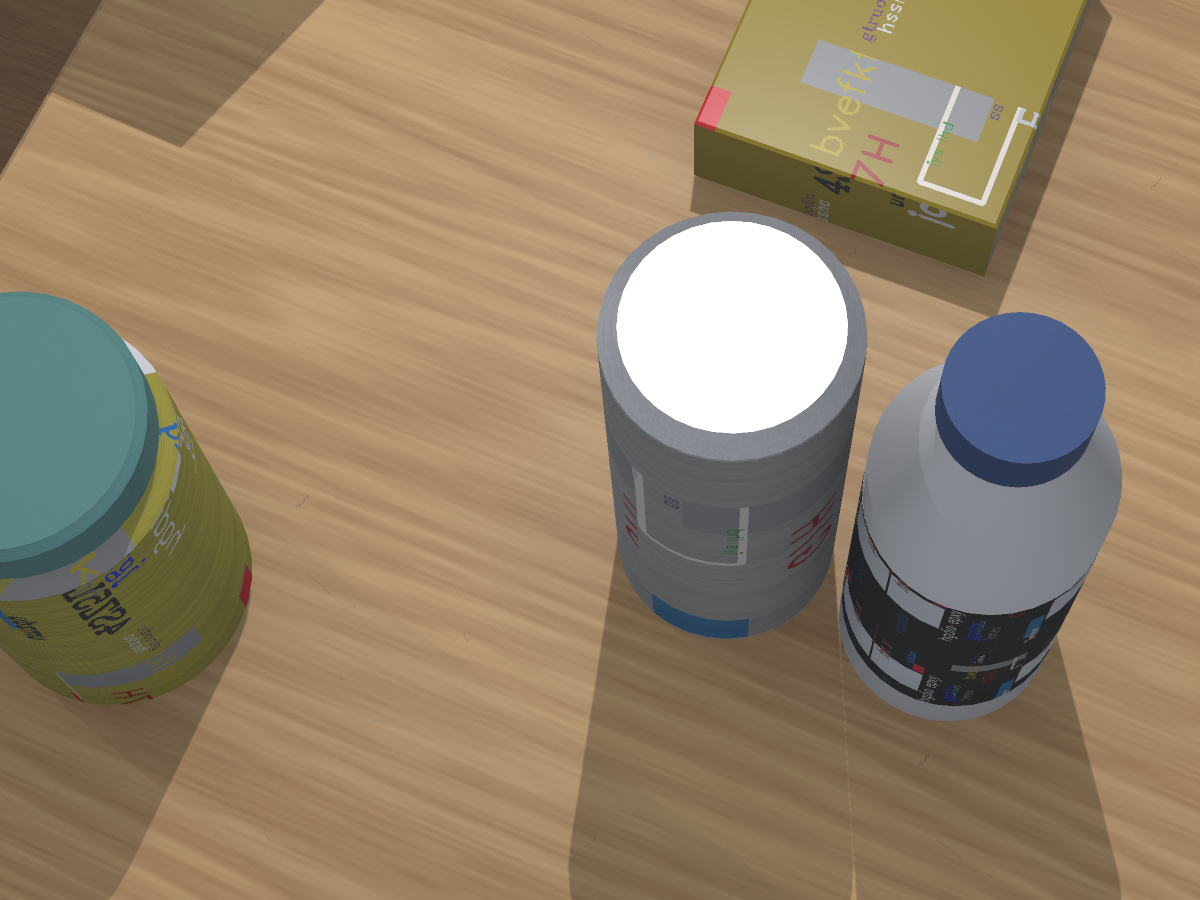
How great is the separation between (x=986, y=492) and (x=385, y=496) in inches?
7.59

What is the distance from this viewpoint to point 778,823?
1.835ft

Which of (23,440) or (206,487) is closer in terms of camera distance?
(23,440)

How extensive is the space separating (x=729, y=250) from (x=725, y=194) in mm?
156

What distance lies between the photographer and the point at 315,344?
1.992ft

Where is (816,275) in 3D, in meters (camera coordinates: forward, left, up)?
(0.462, -0.042, 0.034)

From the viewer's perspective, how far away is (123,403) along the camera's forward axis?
48.1 cm

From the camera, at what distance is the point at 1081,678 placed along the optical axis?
568mm

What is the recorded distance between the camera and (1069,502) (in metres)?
0.453

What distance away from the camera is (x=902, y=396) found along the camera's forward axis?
47.7 cm

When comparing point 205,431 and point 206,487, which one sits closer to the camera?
point 206,487

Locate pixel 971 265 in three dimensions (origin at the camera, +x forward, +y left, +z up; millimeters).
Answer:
(602, -95, 47)

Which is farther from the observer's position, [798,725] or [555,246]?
[555,246]

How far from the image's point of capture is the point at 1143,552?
22.79 inches

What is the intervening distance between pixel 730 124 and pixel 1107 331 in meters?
0.109

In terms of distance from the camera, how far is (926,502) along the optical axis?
0.459 metres

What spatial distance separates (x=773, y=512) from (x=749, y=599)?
59 millimetres
